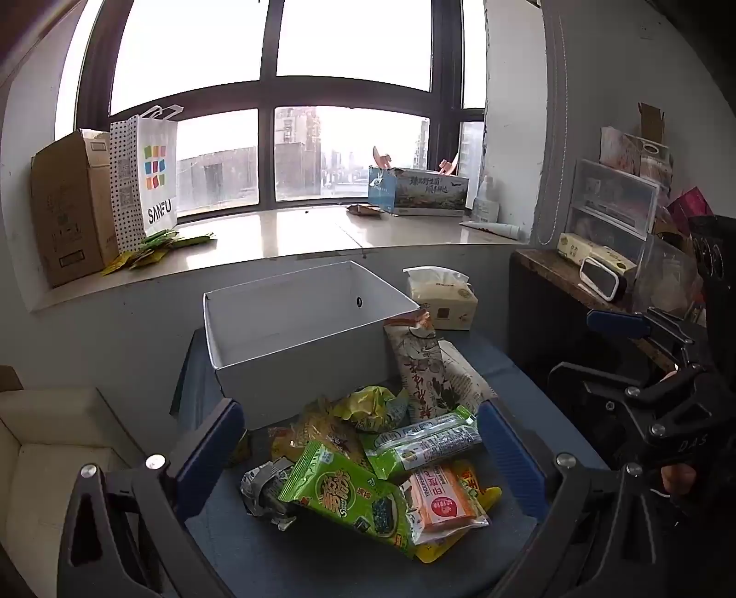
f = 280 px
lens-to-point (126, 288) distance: 17.0 inches
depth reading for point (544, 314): 38.2 inches
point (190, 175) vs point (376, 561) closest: Point (376, 561)
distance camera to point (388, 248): 23.8 inches
